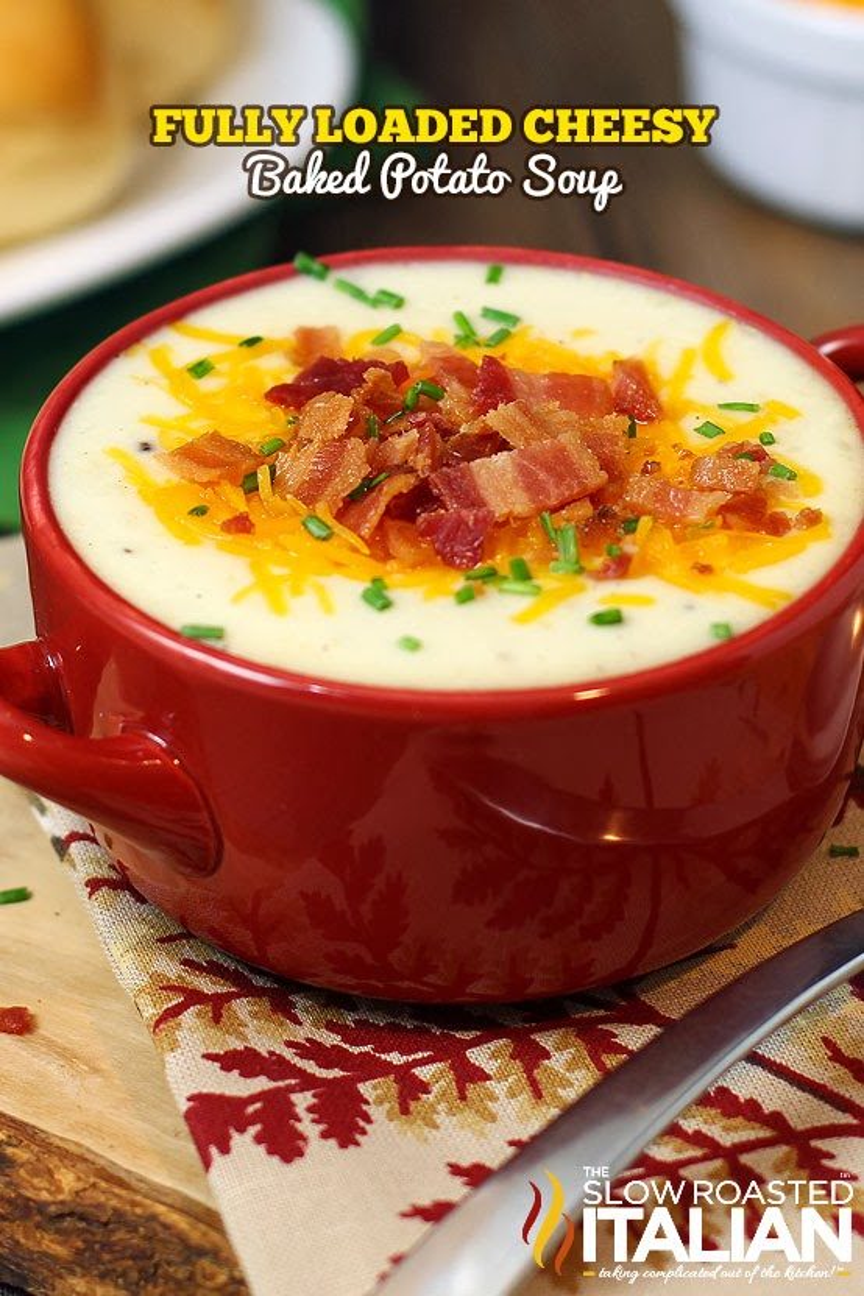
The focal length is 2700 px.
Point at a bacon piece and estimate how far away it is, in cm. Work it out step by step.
Location: (523, 479)
Opposite edges: (435, 492), (599, 467)
Apparent span = sqrt((599 - 435)^2 + (492 - 467)^2) = 166 px
Physical span: about 2.2 cm
Depth = focal length * physical span / apparent span = 2700 * 2.2 / 166 = 35.8 cm
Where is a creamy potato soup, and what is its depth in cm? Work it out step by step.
Location: (456, 474)
Opposite edges: (50, 474), (861, 481)
Apparent span = sqrt((861 - 50)^2 + (481 - 474)^2) = 811 px
Physical span: about 11.2 cm
Depth = focal length * physical span / apparent span = 2700 * 11.2 / 811 = 37.3 cm
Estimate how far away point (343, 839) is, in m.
0.343
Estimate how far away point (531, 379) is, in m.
0.394
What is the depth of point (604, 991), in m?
0.374
